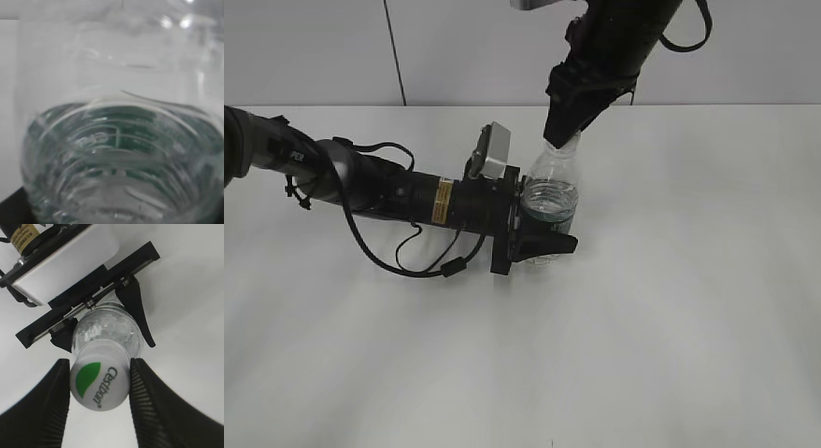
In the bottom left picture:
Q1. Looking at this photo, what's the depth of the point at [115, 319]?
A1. 16.5 cm

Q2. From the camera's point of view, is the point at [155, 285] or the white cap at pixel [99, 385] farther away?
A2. the point at [155, 285]

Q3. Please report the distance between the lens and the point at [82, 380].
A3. 10.5 cm

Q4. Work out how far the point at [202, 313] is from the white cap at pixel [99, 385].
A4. 20.4 cm

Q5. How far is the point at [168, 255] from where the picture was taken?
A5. 26.6 cm

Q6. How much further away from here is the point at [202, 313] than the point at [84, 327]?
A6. 10.8 cm

